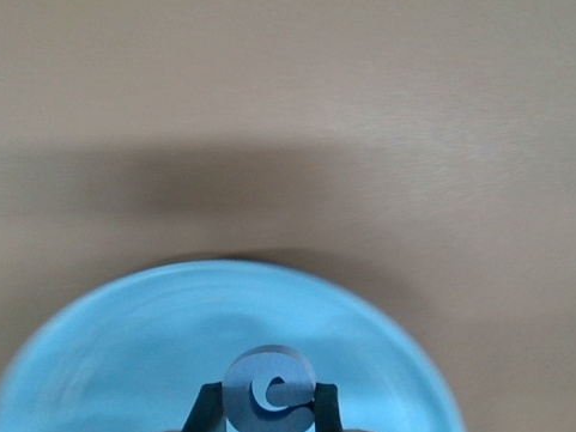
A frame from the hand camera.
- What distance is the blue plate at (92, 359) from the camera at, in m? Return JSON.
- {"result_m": 0.195}
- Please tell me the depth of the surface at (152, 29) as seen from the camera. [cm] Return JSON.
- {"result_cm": 19.7}
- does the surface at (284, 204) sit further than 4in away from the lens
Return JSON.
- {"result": true}
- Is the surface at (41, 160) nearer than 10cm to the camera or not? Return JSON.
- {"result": false}
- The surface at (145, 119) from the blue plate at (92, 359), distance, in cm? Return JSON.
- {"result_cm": 10.5}
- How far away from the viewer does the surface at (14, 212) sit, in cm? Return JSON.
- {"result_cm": 20.4}
